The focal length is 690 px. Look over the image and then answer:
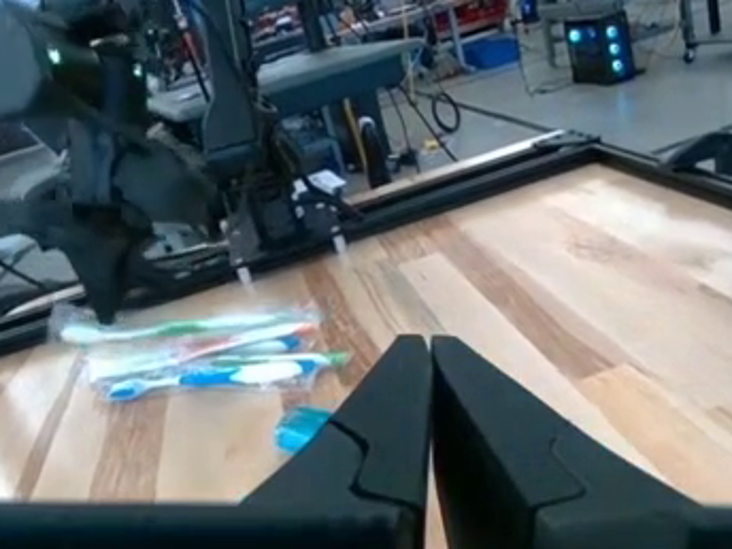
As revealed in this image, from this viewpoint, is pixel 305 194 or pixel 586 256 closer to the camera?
pixel 586 256

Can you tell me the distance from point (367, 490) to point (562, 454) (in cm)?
2.0

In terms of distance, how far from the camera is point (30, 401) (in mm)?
604

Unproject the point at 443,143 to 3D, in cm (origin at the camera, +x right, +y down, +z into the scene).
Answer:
(49.0, -83.1, 436.2)

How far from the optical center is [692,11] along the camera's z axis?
5.105 m

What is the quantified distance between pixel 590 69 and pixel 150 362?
4960mm

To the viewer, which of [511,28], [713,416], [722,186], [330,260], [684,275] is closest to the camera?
[713,416]

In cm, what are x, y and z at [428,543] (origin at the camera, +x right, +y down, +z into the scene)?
(3.0, 12.8, 33.8)

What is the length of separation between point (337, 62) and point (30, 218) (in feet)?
2.624

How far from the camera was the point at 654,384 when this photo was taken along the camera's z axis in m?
0.403

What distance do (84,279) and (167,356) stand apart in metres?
0.098

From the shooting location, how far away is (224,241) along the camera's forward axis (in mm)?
806

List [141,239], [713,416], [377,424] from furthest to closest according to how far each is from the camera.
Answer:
[141,239]
[713,416]
[377,424]

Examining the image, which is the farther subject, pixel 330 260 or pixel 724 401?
pixel 330 260

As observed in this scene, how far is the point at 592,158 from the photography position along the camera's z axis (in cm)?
78.7

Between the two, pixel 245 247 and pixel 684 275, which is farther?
pixel 245 247

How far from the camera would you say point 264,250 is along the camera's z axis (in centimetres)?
75.0

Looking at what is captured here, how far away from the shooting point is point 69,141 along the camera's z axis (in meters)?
0.492

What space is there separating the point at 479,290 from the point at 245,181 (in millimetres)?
287

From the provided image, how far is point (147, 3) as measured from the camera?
54.0 centimetres

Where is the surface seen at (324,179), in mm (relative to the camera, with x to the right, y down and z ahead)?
(-50, -114, 824)

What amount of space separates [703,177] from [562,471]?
64.0 cm

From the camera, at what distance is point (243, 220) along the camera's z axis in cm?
75.8
